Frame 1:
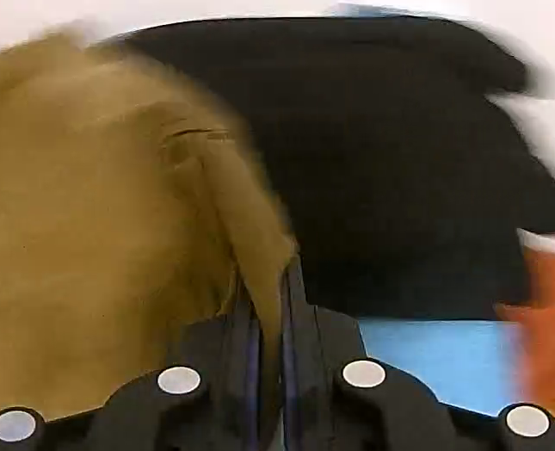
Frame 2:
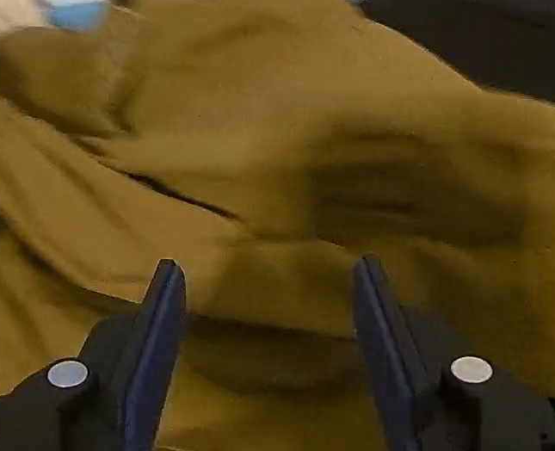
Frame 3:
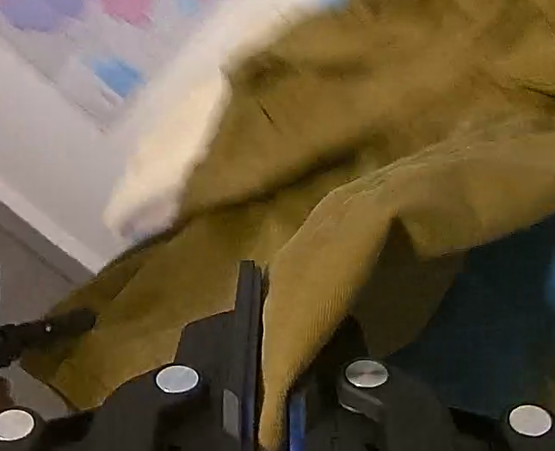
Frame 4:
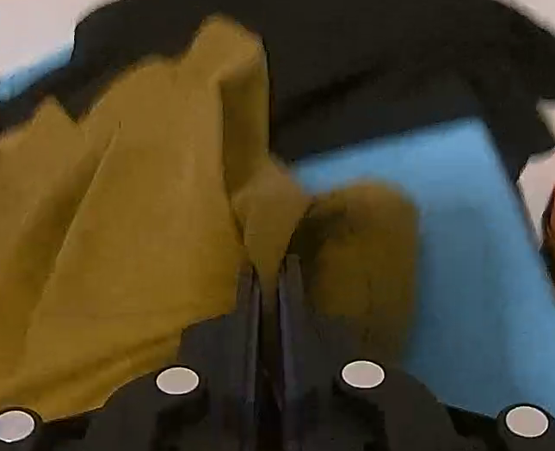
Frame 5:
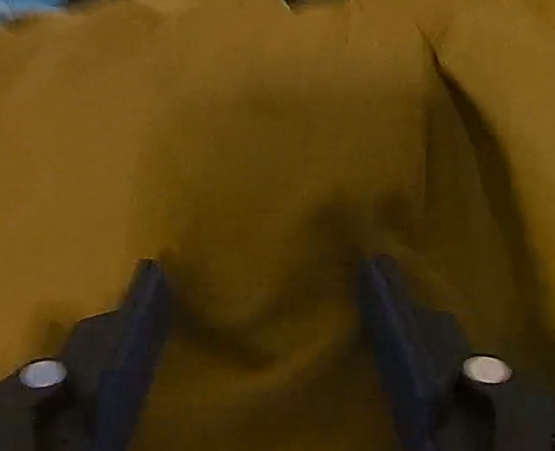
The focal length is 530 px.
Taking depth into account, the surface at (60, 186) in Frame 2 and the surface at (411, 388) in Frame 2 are 17.5 centimeters apart.
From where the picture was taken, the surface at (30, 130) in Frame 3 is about 124.5 centimeters away.
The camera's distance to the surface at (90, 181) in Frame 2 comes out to 21.1 centimeters.
